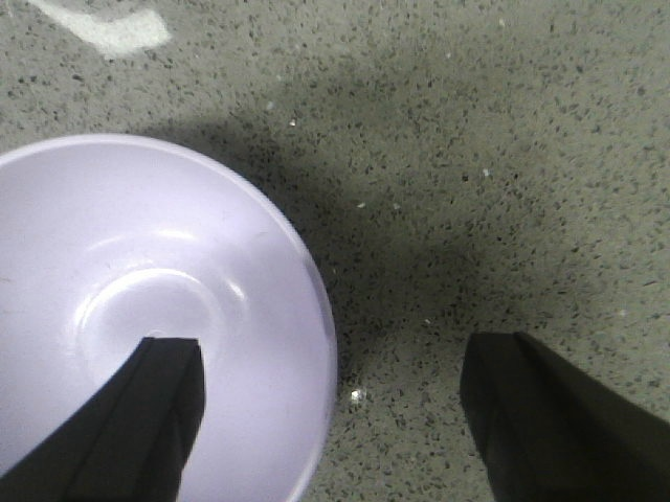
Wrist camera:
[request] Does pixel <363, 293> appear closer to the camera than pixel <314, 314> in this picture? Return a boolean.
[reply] false
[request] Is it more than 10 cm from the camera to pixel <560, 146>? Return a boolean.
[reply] true
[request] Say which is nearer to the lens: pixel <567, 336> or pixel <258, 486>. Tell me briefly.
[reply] pixel <258, 486>
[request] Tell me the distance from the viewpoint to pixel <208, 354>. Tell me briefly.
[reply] 19.3 cm or so.
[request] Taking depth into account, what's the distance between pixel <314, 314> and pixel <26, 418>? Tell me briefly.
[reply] Around 10.4 cm, point to point.
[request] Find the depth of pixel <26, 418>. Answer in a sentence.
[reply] I'd estimate 17.3 cm.
